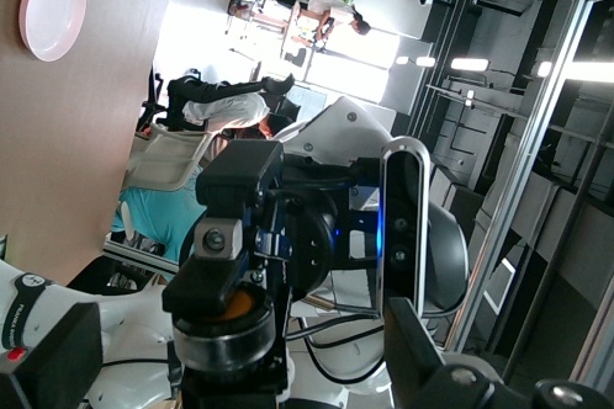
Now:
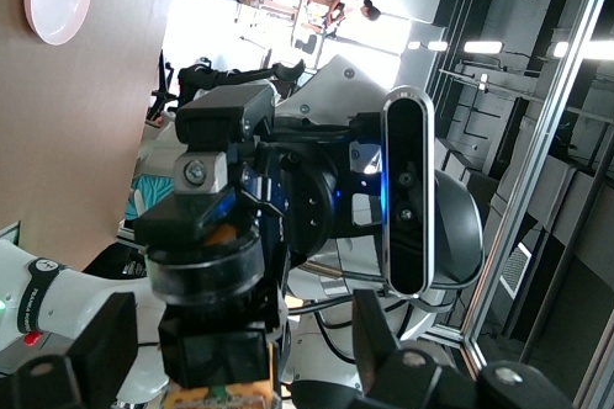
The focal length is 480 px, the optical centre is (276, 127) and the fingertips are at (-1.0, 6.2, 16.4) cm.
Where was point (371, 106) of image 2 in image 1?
[371, 150]
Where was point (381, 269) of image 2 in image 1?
[373, 301]
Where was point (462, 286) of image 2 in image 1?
[447, 314]
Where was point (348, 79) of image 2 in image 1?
[350, 122]
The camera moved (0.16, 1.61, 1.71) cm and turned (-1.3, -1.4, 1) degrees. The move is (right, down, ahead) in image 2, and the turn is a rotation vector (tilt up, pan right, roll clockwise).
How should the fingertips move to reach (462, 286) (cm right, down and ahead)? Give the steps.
In image 1: (447, 314)
Lens distortion: small
Without the rotation = (447, 314) rotated by (1.3, 1.4, -1) degrees = (462, 300)
Shift in y = 300 − 286 = 14 px
Pixels from centre = 300 − 127 = 173 px
Depth = (focal length × move down − pixels from centre × move ahead) / shift = (480 × 1.61 − 173 × 1.71) / 14 = (772.8 − 295.83) / 14 = 476.97 / 14 = 34.1 cm
Right of the camera ≈ 13.4 cm
Down from the camera ≈ 11.4 cm
From the fingertips = (right, down, depth) − fingertips = (13.4, 11.4, 34.1) − (-1.0, 6.2, 16.4) = (14.4, 5.2, 17.7) cm
If I closed now, would that point be between the fingertips? no
